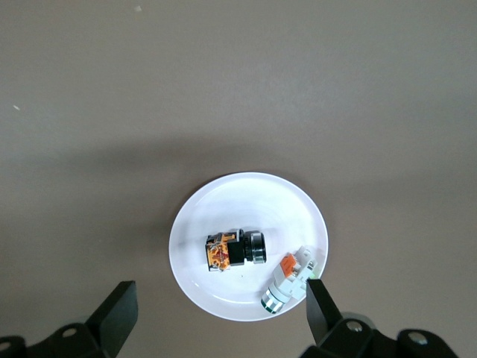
Lining up the fingers on the round white plate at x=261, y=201 means moving them 0.037 m to the right and 0.014 m up.
In the gripper's forward direction, the gap from the tips to the round white plate measures 0.176 m.
